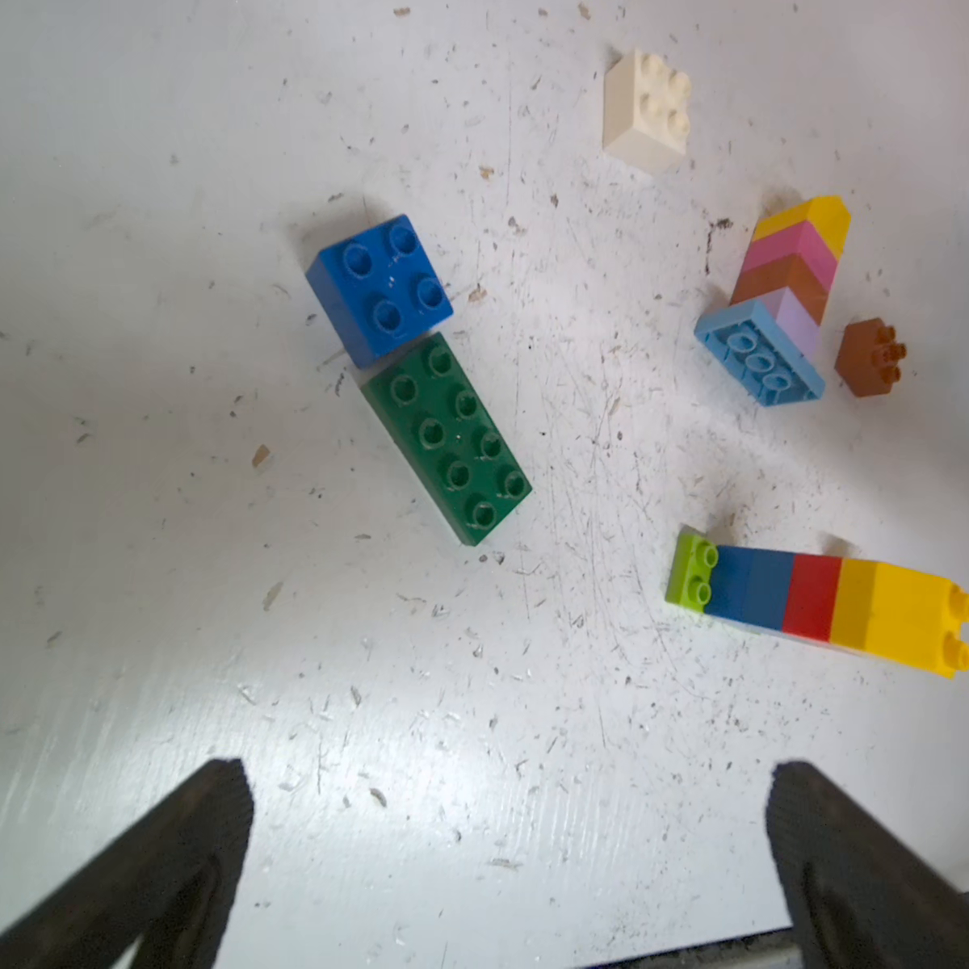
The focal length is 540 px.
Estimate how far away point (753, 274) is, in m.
0.271
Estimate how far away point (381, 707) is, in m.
0.180
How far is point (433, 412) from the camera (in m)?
0.180
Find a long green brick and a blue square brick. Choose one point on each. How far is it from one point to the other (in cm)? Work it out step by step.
Long green brick: at (423, 398), depth ≈ 17.8 cm
Blue square brick: at (375, 280), depth ≈ 16.1 cm
Difference across the image ≈ 3.2 cm
Depth difference = 17.8 − 16.1 = 1.7 cm
Distance = √(difference across the image² + depth difference²) = √(3.2² + 1.7²) = 3.6 cm
